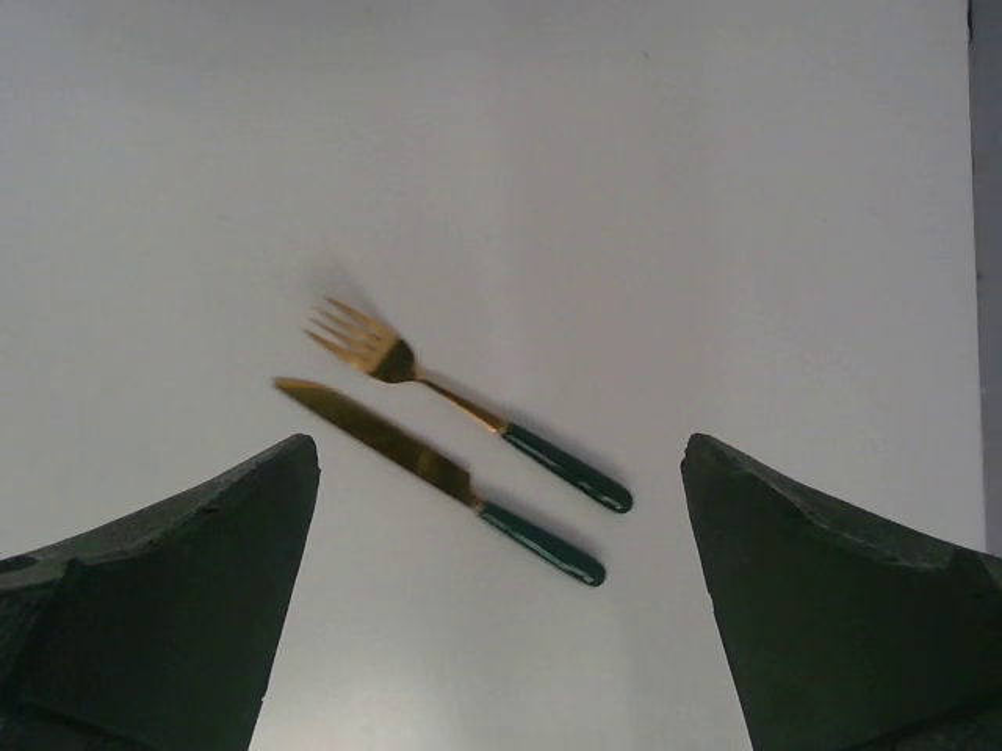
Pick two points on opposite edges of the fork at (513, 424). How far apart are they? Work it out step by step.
Real size ≈ 18.1 cm
Opposite edges: (316, 316), (622, 485)
Size in pixels = √((622 − 316)² + (485 − 316)²) = 350 px
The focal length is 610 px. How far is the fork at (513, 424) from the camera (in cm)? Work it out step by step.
Distance from the camera = focal length × real size ÷ size in pixels = 610 × 18.1 ÷ 350 = 31.5 cm
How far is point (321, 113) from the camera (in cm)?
28.2
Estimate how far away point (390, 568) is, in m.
0.30
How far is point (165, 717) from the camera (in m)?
0.08
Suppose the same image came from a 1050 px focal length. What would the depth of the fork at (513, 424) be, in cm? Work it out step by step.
Distance from the camera = focal length × real size ÷ size in pixels = 1050 × 18.1 ÷ 350 = 54.3 cm
